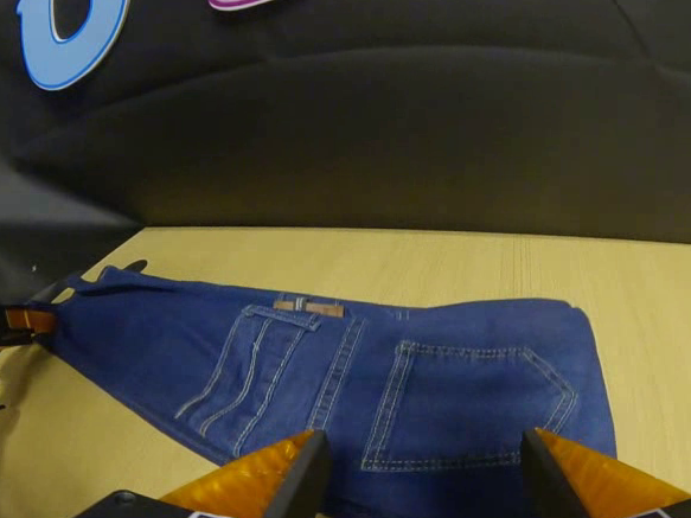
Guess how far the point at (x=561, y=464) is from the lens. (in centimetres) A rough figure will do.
10 cm.
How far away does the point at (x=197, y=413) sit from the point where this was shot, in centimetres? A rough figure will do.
24 cm.
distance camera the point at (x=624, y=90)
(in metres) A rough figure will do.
0.23 m.
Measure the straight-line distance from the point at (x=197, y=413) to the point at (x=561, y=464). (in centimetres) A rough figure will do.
24 cm.
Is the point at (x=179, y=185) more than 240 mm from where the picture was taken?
Yes.
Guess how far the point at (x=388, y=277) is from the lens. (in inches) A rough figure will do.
16 in.
